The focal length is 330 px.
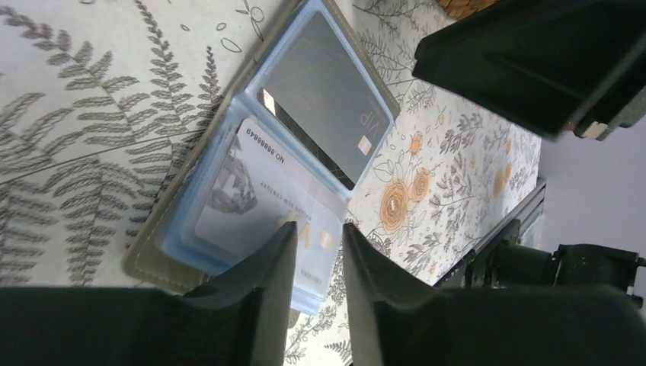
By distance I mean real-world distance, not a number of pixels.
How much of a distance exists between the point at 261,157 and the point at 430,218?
211mm

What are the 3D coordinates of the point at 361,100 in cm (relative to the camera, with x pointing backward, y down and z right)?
(-19.1, -5.0, 2.1)

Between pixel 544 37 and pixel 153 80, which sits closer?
pixel 153 80

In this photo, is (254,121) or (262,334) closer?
(262,334)

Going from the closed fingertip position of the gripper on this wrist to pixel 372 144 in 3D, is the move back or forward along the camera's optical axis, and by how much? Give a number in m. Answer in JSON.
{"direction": "forward", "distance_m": 0.055}

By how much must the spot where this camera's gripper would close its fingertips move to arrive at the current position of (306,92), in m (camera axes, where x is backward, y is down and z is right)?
(-0.012, -0.065, -0.007)

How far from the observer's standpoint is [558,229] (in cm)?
66.8

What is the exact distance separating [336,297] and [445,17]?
240mm

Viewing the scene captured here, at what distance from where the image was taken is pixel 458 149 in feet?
1.09

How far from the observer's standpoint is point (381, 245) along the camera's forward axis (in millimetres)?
253

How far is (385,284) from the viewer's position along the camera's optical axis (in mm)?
79

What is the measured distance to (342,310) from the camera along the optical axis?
229 millimetres

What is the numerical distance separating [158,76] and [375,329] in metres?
0.12

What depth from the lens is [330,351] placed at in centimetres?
22.5

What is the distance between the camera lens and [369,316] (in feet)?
0.21

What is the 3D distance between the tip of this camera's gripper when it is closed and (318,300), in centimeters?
5.0

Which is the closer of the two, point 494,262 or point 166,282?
point 166,282

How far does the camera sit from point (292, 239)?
0.421 ft

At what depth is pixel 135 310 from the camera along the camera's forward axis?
3.2 cm

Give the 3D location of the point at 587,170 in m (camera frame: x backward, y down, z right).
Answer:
(-0.605, -0.030, 0.492)

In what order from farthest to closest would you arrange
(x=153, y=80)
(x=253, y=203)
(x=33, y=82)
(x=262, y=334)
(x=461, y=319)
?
(x=253, y=203), (x=153, y=80), (x=33, y=82), (x=262, y=334), (x=461, y=319)

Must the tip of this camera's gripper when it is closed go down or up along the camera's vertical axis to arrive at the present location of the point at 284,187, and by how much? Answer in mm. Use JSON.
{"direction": "up", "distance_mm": 18}

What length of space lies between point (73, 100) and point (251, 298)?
0.09m

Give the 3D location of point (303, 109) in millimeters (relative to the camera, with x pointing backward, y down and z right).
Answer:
(-161, -38, -10)

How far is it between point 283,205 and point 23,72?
0.10 m

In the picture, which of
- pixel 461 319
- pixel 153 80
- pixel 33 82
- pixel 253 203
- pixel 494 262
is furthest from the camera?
pixel 494 262

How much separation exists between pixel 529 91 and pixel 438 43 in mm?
51
